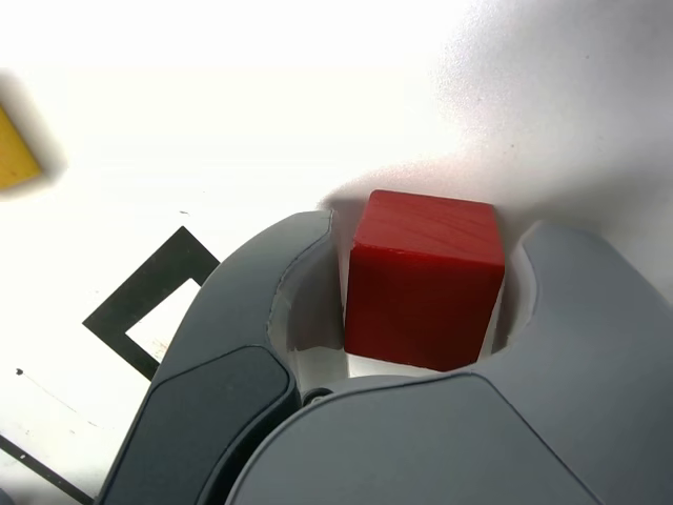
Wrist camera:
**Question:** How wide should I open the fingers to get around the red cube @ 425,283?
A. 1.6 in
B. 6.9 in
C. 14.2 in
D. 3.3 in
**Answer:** A

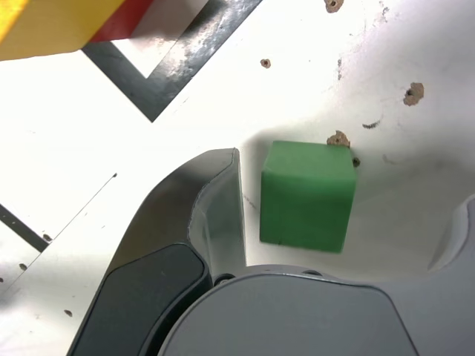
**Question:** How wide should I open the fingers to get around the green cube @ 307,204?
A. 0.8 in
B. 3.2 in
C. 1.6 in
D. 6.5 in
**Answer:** C

